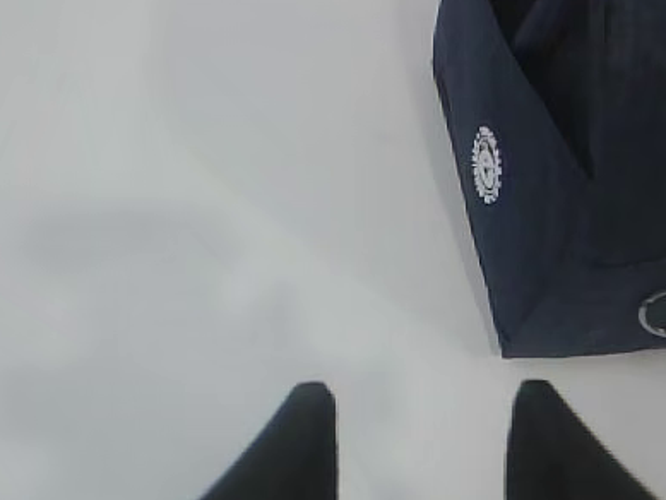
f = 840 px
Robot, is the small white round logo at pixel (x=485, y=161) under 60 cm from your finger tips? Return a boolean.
true

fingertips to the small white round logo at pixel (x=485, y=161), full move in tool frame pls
3.0 cm to the right, 3.3 cm down, 24.5 cm forward

